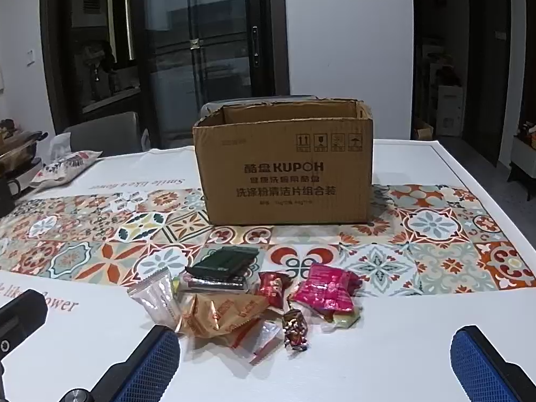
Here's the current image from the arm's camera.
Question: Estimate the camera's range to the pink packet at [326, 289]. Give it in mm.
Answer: 312

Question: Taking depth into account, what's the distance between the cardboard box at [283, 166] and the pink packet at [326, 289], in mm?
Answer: 183

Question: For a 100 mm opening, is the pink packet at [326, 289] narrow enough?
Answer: yes

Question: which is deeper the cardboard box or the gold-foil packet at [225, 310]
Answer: cardboard box

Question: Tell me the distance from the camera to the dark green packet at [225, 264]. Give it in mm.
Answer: 360

